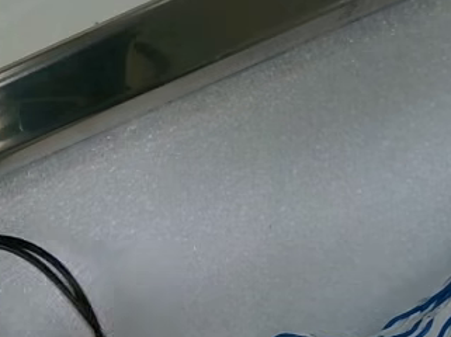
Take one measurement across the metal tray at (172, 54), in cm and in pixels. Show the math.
Actual size ≈ 1.1 cm
Edge pixels: (138, 10), (172, 81)
Size in the image = √((172 - 138)² + (81 - 10)²) = 79 px
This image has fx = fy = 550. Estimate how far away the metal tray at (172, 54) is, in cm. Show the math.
Distance from the camera = focal length · actual size / size in the image = 550 · 1.1 / 79 = 7.7 cm
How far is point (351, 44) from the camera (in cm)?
11.4
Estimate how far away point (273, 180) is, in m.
0.121
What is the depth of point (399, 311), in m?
0.134
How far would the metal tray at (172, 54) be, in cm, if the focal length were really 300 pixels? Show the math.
Distance from the camera = focal length · actual size / size in the image = 300 · 1.1 / 79 = 4.2 cm
